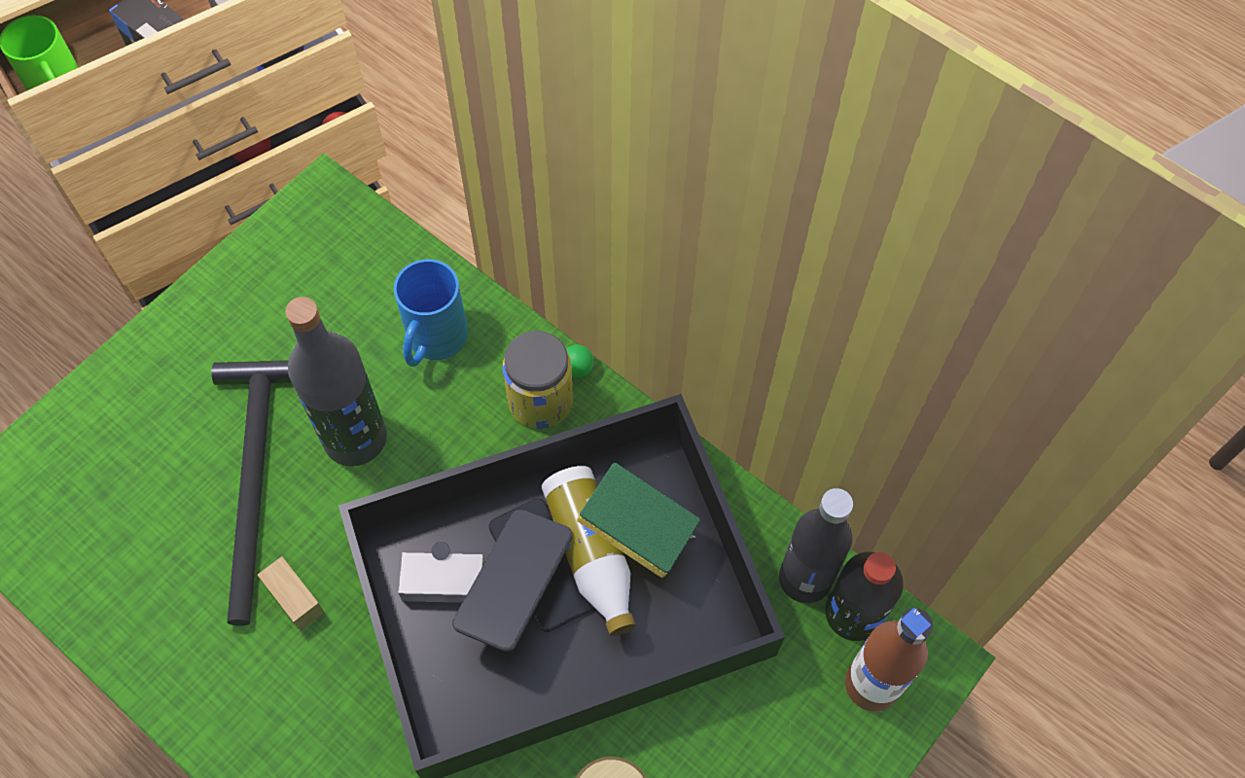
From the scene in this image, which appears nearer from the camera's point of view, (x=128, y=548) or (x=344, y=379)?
(x=344, y=379)

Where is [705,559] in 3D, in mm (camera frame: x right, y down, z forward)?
(94, 192, 1493)

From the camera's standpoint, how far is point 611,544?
1441 millimetres

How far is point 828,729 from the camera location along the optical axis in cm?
141.4

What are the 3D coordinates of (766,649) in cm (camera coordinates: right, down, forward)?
(15.3, 27.5, 140.1)

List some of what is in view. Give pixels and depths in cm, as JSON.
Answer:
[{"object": "mug", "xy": [425, 296], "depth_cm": 160.4}, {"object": "ball", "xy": [580, 361], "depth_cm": 156.4}]

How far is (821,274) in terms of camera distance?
158.3 cm

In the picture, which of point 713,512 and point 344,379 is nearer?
point 344,379

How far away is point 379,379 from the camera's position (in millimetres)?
1592

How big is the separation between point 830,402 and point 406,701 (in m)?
0.731

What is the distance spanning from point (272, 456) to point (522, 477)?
0.294 m

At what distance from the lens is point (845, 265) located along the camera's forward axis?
1.532m

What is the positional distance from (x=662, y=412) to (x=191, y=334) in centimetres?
59.0

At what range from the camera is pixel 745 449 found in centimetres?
212.6

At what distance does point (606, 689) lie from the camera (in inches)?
56.21

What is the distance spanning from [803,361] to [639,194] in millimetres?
312

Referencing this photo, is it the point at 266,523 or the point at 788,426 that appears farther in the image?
the point at 788,426

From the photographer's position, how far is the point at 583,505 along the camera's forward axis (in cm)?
145.4
